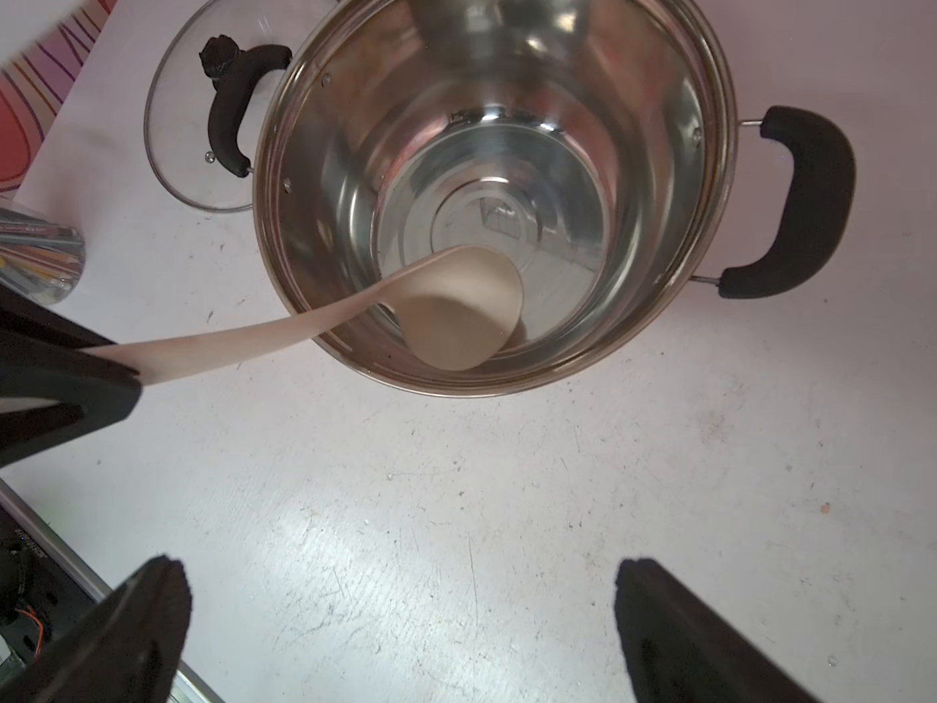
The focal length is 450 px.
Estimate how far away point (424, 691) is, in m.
0.312
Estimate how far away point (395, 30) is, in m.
0.309
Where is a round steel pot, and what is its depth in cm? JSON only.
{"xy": [504, 100], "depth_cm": 34.8}
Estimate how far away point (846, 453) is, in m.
0.272
